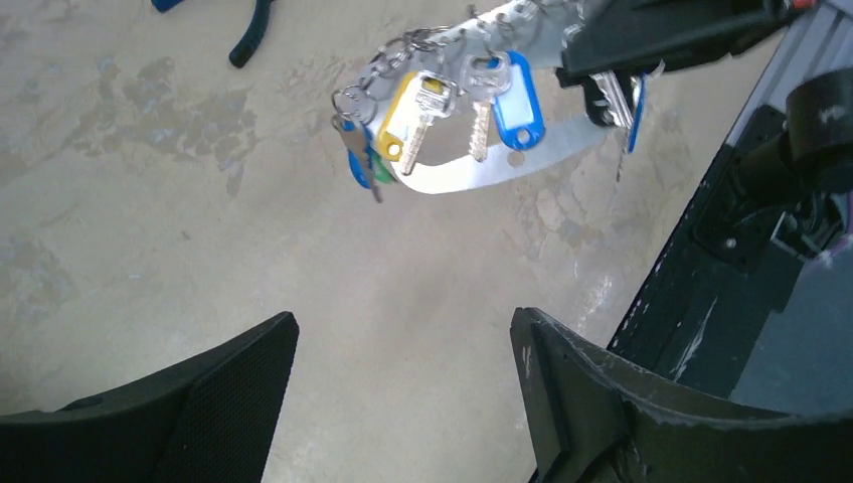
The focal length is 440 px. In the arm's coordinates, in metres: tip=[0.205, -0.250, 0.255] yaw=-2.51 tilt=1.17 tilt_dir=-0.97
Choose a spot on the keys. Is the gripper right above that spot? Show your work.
Keys: pixel (419, 109)
Going straight down, the gripper lands at: (403, 362)
Error right in the picture ≈ 0.003 m
Error up in the picture ≈ 0.102 m
Picture right, in the arm's axes = (cos(yaw), sin(yaw)) = (cos(-2.51), sin(-2.51)) = (-0.807, -0.590)
Picture up, in the arm's axes = (-sin(yaw), cos(yaw)) = (0.590, -0.807)
Move = error right * picture right + error up * picture up = 0.003 * (-0.807, -0.590) + 0.102 * (0.590, -0.807) = (0.058, -0.084) m
Target = tip + move = (0.205, -0.250) + (0.058, -0.084) = (0.263, -0.334) m
Distance to move = sqrt(0.058^2 + (-0.084)^2) = 0.102 m
Lined up (within 0.02 m)? 0.102 >= 0.02, so no
